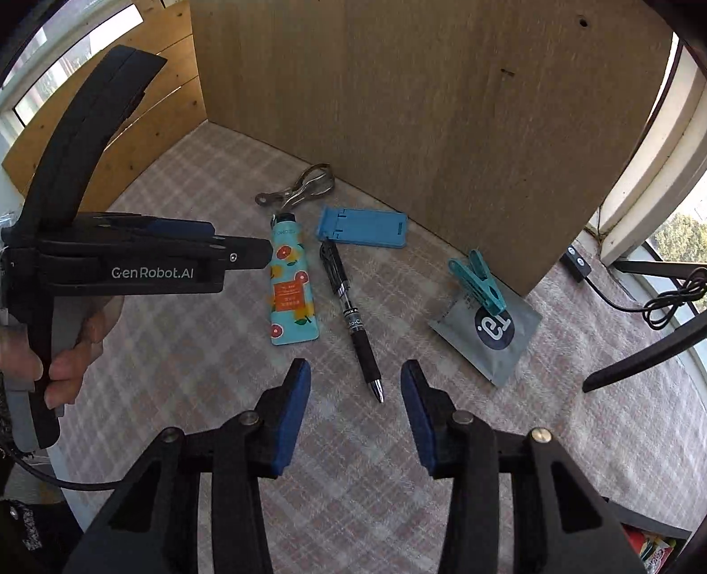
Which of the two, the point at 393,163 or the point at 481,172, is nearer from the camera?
the point at 481,172

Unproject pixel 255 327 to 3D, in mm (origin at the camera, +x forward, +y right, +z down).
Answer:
(212, -80, 33)

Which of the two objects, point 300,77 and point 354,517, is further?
point 300,77

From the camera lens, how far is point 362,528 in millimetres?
139

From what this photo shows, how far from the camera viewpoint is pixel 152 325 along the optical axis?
0.732ft

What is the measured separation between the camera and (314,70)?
18.6 cm

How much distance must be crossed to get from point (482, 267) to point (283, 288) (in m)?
0.156

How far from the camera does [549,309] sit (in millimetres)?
192

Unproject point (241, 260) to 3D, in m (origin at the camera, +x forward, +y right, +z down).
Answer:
(0.145, -0.062, -0.015)

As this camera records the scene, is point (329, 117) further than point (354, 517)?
Yes

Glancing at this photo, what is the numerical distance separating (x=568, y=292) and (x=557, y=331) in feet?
0.135

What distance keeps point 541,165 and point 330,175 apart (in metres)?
0.188

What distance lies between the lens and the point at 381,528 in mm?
138

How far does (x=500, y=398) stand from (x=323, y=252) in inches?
7.11

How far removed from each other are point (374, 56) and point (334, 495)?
31.3 centimetres

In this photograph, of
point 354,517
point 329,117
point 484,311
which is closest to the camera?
point 354,517

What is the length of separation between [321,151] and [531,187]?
7.95 inches

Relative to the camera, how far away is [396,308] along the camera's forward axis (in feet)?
0.679

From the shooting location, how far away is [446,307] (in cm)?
20.3

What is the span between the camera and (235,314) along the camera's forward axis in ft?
0.717

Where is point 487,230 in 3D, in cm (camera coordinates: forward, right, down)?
(18.6, 10.0, -4.2)

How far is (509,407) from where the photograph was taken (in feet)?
0.542

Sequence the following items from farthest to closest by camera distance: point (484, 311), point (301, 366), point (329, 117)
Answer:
point (329, 117), point (484, 311), point (301, 366)
